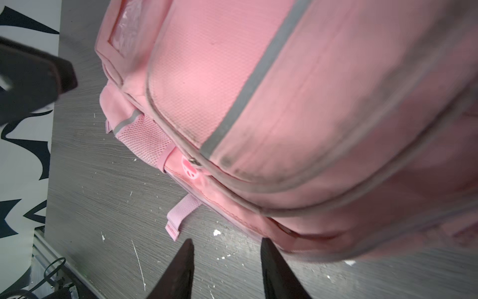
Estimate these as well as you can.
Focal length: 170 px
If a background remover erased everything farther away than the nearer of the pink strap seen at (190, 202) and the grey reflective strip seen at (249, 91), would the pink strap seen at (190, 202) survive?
No

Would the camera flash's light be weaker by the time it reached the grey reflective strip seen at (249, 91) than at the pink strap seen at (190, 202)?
No

